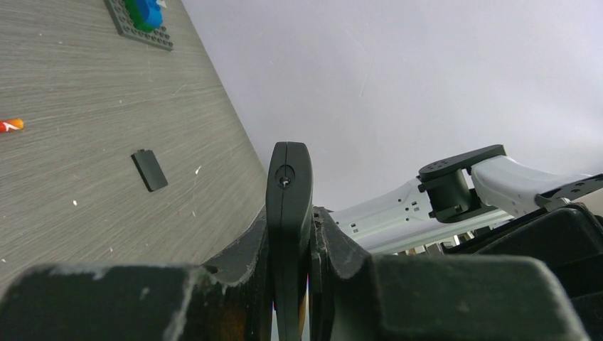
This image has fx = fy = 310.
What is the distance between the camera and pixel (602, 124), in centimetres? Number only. 71
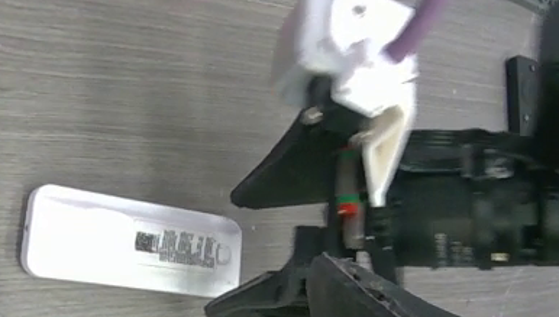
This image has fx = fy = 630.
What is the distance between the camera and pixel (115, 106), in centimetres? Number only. 36
